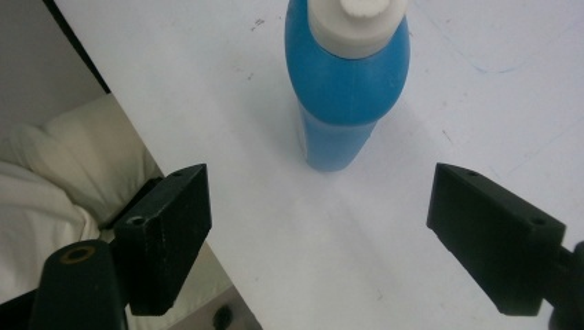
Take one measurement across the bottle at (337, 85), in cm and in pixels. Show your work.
True size ≈ 4.4 cm
Edges: (292, 85), (402, 85)
Size in the image = 402 - 292 = 110 px
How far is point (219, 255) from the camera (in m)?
0.27
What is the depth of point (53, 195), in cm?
36.9
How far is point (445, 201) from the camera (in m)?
0.09
